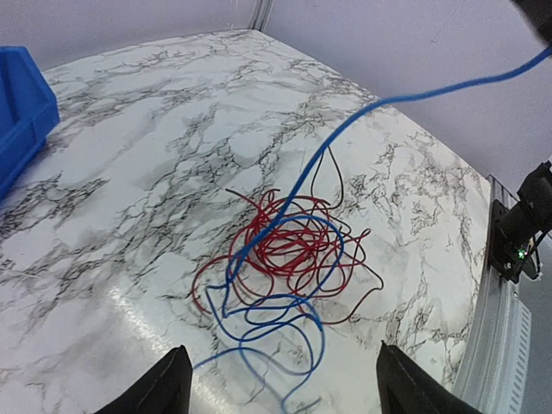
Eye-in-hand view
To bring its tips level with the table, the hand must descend 11 centimetres.
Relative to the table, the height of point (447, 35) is 20 centimetres.
